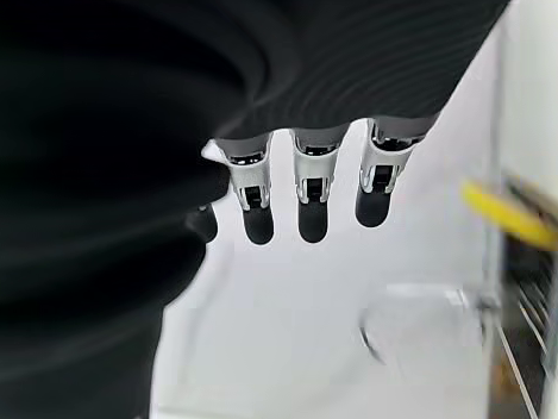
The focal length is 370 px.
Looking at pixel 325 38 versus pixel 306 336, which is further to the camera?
pixel 306 336

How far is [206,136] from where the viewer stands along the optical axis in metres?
0.067

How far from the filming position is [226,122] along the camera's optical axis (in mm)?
70

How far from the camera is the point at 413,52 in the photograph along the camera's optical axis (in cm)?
8.0

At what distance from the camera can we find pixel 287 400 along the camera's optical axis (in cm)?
89.5

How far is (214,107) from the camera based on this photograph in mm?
63

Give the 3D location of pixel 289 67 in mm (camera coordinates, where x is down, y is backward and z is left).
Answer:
(-27, -74, -2)

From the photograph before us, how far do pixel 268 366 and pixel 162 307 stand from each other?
887 millimetres

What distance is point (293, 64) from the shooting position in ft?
0.242

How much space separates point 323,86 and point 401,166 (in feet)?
0.309

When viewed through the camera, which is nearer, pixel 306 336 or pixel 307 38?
pixel 307 38

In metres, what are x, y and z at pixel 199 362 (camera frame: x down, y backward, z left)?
(0.379, -0.907, 0.198)

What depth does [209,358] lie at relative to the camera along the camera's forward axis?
0.898m

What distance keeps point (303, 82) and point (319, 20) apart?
0.046 feet

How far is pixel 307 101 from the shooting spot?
89mm

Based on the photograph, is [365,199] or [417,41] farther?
[365,199]

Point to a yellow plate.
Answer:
(511, 218)

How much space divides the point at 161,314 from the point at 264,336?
2.746ft
